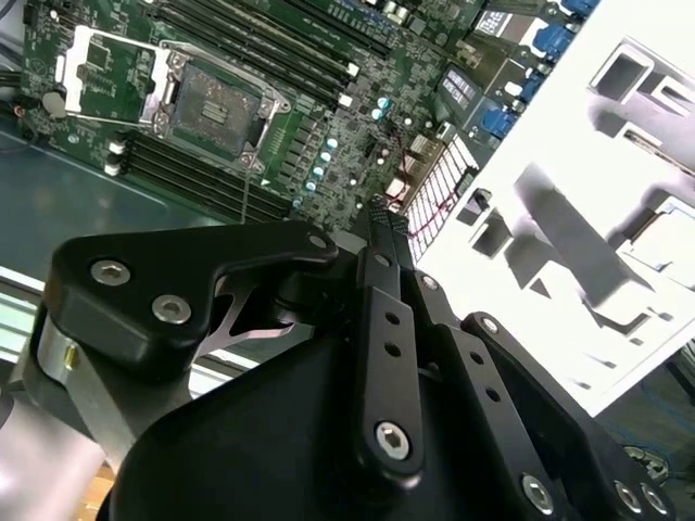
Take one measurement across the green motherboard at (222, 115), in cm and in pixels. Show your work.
Physical size ~ 32.4 cm
Edges: (25, 115), (433, 115)
Size in the image = 433 - 25 = 408 px
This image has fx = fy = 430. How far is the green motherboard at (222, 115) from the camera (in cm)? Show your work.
Distance = focal length * physical size / size in the image = 430 * 32.4 / 408 = 34.1 cm
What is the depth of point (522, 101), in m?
0.213
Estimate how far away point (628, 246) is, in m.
0.385
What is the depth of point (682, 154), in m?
0.351
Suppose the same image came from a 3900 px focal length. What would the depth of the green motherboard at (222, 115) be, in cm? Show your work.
Distance = focal length * physical size / size in the image = 3900 * 32.4 / 408 = 309.7 cm
